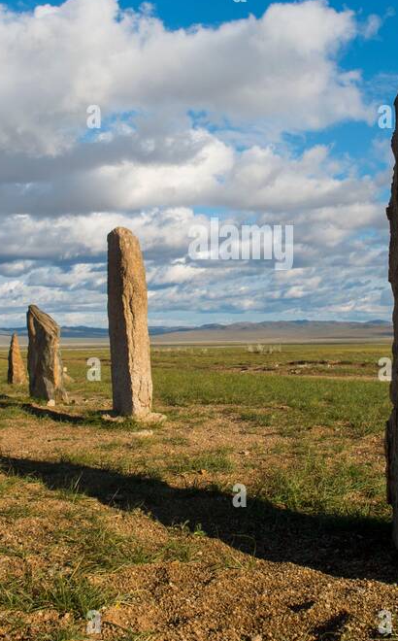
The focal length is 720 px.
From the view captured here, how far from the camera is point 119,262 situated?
16029 mm

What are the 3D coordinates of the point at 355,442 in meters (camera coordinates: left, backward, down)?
(-2.89, -13.21, 2.24)

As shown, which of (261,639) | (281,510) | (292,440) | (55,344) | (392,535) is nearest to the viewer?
(261,639)

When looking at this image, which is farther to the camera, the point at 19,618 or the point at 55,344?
the point at 55,344

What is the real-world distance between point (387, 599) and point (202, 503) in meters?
3.57

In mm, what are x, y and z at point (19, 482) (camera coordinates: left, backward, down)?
(2389, -9942, 2164)

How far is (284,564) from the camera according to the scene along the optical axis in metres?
6.61

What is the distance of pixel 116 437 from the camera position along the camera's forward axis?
1406 centimetres

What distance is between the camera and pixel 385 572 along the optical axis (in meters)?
6.29

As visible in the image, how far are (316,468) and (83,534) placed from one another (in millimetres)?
4309

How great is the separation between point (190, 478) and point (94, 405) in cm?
900

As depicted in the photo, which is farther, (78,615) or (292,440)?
(292,440)

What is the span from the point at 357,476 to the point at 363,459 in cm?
139

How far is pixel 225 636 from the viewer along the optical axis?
17.0 feet

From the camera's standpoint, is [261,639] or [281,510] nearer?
[261,639]

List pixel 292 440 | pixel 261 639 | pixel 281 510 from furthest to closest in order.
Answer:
pixel 292 440 > pixel 281 510 > pixel 261 639

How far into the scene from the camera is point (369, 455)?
38.9 feet

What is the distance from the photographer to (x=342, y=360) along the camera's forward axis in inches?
1938

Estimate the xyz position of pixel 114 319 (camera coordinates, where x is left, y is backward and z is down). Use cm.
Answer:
(187, -1617, -4)

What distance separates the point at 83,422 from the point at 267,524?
8649 mm

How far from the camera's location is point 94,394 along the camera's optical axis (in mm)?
22234

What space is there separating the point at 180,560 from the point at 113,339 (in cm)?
956

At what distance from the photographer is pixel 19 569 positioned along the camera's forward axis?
666cm
